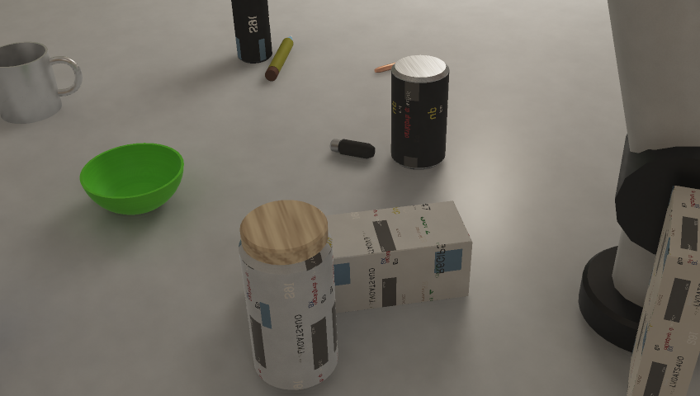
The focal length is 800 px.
sensor-to-spot at (276, 20) distance (centimeters): 134.9
more distant: the spot at (664, 299) or the plug near (352, 148): plug near (352, 148)
far object the can near (419, 111) vs the mug near (31, 82): mug
shallower of the bowl near (133, 177) and the spot at (321, 337): spot at (321, 337)
